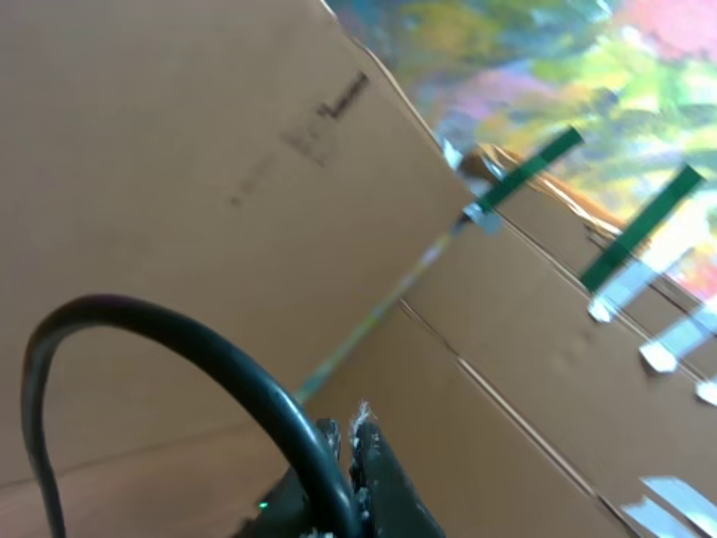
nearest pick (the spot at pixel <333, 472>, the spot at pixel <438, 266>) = The spot at pixel <333, 472>.
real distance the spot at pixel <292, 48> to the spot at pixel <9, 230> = 31 cm.
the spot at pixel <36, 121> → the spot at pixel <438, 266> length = 95 cm.
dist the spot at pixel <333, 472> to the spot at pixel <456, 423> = 114 cm.
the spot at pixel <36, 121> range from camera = 37 cm.
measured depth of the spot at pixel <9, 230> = 42 cm.
